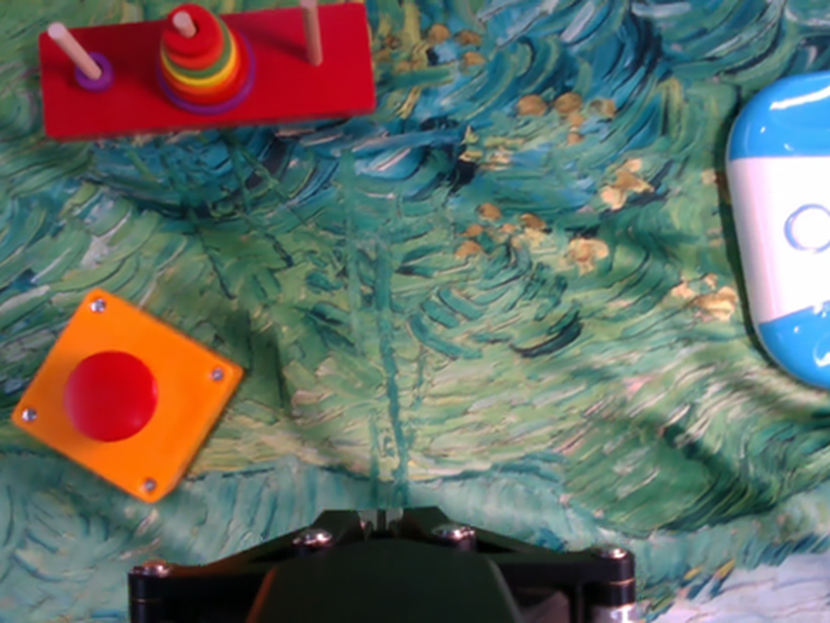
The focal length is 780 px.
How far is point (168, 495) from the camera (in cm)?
42.3
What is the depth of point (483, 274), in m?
0.440
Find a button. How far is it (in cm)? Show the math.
Position in the image: (810, 231)
Opposite edges: (793, 247), (829, 211)
Size in pixels = sqrt((829 - 793)**2 + (247 - 211)**2) = 51 px
Actual size ~ 2.7 cm
Depth = focal length * actual size / size in pixels = 780 * 2.7 / 51 = 41.3 cm
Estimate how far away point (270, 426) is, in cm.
42.9
